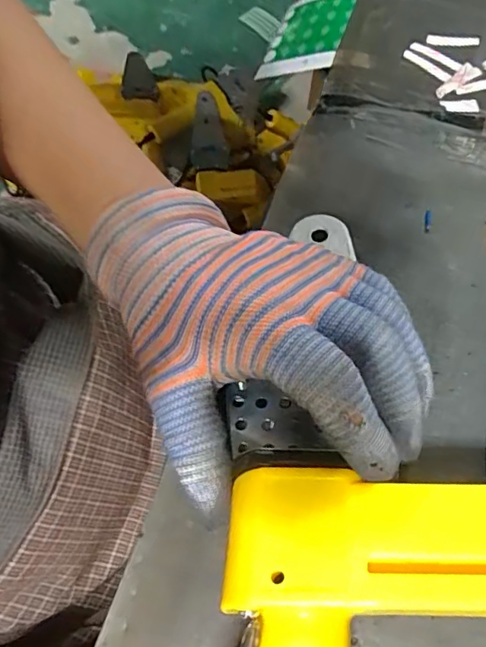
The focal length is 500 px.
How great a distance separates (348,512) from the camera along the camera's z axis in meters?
0.160

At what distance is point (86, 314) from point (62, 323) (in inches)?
0.54

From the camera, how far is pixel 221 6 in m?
1.661

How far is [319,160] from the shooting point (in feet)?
0.993

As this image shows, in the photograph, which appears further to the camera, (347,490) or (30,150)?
(30,150)

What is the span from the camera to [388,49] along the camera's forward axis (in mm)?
331

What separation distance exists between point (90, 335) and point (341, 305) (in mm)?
179

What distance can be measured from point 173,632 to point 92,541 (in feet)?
0.455

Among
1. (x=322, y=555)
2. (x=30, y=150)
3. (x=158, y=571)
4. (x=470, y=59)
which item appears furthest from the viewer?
(x=470, y=59)

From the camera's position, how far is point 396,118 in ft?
1.002

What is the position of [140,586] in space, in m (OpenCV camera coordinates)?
(-0.043, 0.116, 0.211)

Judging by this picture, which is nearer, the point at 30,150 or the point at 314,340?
the point at 314,340

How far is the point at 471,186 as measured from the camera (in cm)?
27.5

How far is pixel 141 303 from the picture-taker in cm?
20.9

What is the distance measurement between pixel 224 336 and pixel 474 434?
0.407 feet

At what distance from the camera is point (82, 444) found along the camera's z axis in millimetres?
303

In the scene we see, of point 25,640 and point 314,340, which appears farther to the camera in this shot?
point 25,640

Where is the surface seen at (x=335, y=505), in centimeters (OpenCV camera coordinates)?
(3.2, 6.4, 16.2)

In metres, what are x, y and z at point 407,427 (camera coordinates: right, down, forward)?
(0.064, 0.041, 0.181)

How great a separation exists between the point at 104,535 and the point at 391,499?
0.235m

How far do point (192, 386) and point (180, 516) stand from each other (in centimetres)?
6.7

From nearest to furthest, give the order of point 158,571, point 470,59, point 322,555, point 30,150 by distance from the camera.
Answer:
point 322,555, point 158,571, point 30,150, point 470,59

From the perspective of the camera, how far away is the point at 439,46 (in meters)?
0.323
